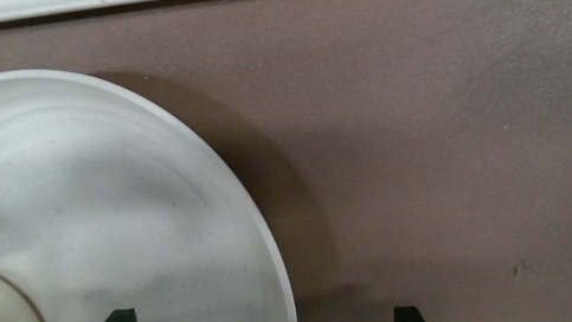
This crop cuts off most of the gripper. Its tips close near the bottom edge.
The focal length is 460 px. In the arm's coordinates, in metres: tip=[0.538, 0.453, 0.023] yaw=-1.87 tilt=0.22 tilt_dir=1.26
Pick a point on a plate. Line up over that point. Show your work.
Plate: pixel (60, 184)
Spot straight below the gripper: (272, 307)
Error right in the picture ≈ -0.093 m
Error up in the picture ≈ 0.044 m
Picture right, in the arm's axes = (cos(yaw), sin(yaw)) = (cos(-1.87), sin(-1.87)) = (-0.295, -0.956)
Picture up, in the arm's axes = (-sin(yaw), cos(yaw)) = (0.956, -0.295)
Move = error right × picture right + error up × picture up = -0.093 × (-0.295, -0.956) + 0.044 × (0.956, -0.295) = (0.069, 0.076) m
Goal = tip + move = (0.538, 0.453) + (0.069, 0.076) = (0.607, 0.529) m
Distance to move = √(0.069² + 0.076²) = 0.103 m
Lined up already (within 0.02 m)? 0.103 ≥ 0.02, so no
